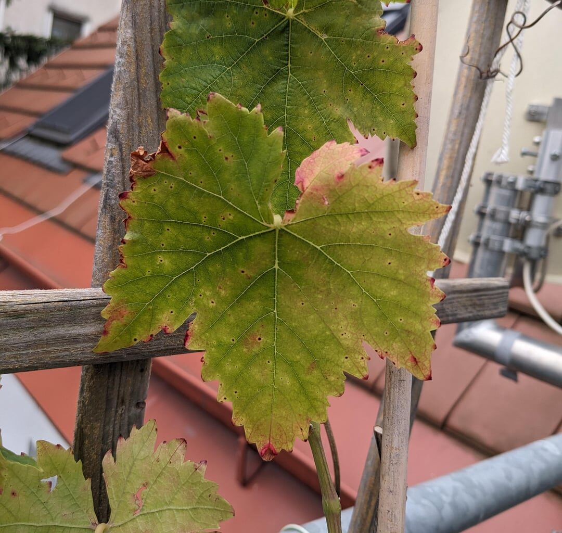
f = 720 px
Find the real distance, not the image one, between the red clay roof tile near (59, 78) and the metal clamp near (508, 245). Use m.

Just about 1.449 meters.

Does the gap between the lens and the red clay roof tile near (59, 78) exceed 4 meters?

No

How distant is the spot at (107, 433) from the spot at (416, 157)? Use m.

~0.240 meters

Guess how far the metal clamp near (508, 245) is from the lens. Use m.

Depth: 0.894 meters.

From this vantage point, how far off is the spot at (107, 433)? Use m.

Roughly 0.426 meters from the viewpoint.

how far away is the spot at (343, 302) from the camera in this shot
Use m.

Somewhere near 0.331 meters.

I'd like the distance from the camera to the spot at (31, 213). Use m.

Depth: 1.408 meters.

